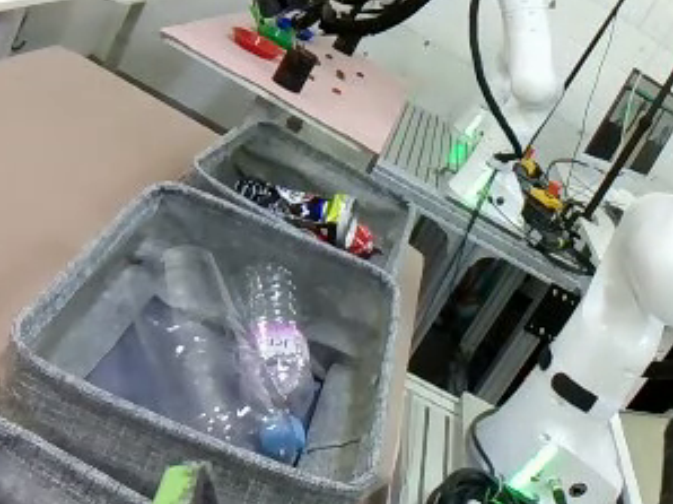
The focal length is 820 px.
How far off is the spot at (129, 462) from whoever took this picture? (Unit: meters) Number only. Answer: 0.424
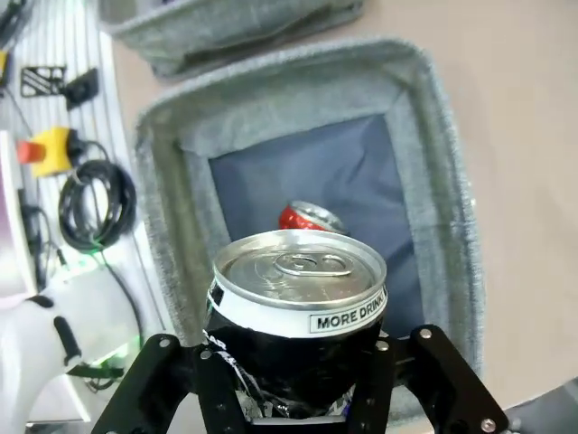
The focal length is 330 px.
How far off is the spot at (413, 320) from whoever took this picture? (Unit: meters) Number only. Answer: 0.279
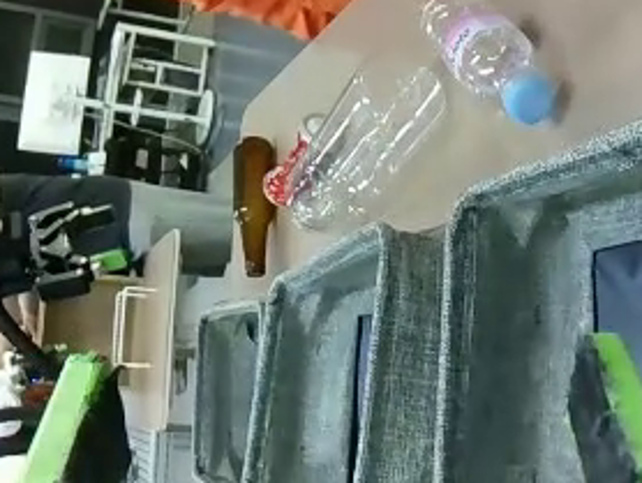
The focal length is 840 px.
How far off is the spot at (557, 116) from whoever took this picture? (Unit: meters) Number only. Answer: 0.537
